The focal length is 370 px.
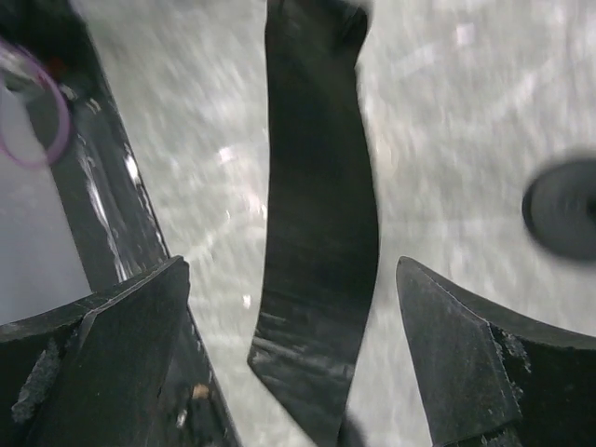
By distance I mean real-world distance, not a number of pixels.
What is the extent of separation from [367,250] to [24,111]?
1.661 feet

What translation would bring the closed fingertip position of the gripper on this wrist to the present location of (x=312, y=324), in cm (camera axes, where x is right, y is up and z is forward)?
(1.4, -9.8, 26.5)

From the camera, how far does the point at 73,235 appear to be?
479 mm

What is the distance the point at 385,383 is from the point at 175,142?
378 mm

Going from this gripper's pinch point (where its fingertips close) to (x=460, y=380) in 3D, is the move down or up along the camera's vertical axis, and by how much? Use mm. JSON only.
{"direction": "down", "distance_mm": 20}

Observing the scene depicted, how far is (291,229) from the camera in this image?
1.394 feet

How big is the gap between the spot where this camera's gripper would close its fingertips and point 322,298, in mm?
274

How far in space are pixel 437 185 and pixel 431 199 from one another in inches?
0.64

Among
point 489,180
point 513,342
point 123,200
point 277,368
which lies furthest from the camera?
point 123,200

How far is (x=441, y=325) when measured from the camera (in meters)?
0.101

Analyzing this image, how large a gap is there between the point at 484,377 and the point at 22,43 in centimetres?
60.2

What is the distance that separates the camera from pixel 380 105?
0.413m

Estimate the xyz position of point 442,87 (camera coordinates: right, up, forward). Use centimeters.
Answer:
(15.2, 14.8, 40.1)

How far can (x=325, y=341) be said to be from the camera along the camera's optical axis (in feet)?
1.347

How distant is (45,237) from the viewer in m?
0.487

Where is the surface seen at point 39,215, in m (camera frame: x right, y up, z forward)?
(-0.360, 0.008, 0.491)

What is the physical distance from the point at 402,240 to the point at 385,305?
2.91 inches

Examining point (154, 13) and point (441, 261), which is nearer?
point (441, 261)

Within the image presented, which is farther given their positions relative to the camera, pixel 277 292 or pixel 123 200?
pixel 123 200

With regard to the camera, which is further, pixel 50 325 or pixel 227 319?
pixel 227 319

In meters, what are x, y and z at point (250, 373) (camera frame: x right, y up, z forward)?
(-0.063, -0.178, 0.425)

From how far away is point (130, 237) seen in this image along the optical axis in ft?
1.520

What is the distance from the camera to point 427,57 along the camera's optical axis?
40.5cm

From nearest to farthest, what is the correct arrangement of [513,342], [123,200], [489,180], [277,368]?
[513,342], [489,180], [277,368], [123,200]

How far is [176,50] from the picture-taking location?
1.535 ft

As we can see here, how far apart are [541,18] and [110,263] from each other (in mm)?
574

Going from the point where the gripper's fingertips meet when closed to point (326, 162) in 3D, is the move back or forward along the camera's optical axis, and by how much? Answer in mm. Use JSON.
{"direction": "forward", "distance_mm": 265}
